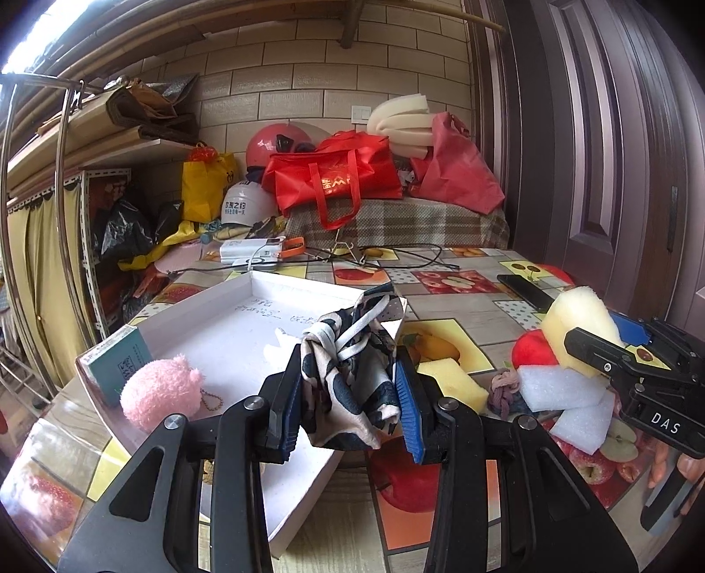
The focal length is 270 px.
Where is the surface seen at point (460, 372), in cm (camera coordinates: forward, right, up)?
(21.5, 9.7, -7.3)

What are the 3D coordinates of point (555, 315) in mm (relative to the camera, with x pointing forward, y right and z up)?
(145, 141, -19)

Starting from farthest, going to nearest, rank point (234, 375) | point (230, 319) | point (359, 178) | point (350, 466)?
1. point (359, 178)
2. point (230, 319)
3. point (234, 375)
4. point (350, 466)

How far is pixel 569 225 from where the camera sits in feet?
2.267

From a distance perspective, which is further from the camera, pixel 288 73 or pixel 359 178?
pixel 288 73

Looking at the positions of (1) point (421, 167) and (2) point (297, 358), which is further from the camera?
(1) point (421, 167)

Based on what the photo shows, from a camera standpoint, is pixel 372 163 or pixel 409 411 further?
pixel 372 163

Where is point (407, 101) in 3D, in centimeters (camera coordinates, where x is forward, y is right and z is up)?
(71.4, 18.9, 60.5)

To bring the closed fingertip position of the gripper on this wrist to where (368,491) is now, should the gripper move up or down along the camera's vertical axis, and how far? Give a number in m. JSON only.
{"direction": "down", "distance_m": 0.097}

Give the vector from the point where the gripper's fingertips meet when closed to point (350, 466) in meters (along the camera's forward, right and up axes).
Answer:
(0.028, 0.002, -0.088)

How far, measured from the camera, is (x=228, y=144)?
944 mm

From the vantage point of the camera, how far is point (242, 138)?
3.090ft

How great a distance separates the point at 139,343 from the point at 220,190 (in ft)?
2.512

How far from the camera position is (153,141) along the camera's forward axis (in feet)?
1.763

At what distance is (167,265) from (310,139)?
66.4cm

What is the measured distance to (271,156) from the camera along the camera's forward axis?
72.9 centimetres

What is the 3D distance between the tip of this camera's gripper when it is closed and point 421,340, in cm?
20.6

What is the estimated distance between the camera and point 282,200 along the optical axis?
2.448 ft

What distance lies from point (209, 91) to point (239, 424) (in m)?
1.314

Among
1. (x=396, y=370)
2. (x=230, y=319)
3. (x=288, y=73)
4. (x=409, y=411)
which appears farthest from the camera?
(x=288, y=73)

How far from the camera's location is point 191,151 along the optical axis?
70.5cm

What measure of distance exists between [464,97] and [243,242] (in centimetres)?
114.8

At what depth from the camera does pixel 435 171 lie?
0.749 meters

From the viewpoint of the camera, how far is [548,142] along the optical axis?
2.229 feet

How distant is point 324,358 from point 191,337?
26.4 cm

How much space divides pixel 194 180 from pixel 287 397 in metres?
0.898

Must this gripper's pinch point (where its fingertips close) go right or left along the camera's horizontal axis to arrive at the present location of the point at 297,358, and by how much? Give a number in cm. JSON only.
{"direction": "left", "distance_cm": 1.9}
